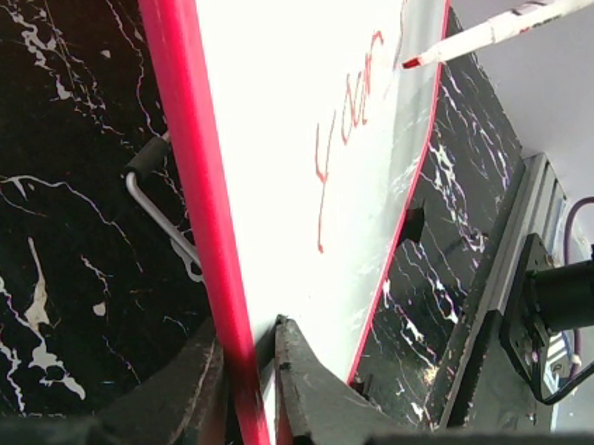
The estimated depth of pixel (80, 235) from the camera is 22.1 cm.
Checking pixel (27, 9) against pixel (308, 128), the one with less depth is pixel (308, 128).
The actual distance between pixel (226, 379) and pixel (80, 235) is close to 12.5 cm.
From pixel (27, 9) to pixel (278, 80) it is 18.0 cm.
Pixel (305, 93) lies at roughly 13.3 cm from the camera.
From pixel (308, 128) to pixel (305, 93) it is 0.9 cm.
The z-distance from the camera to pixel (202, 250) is 9.8 cm.
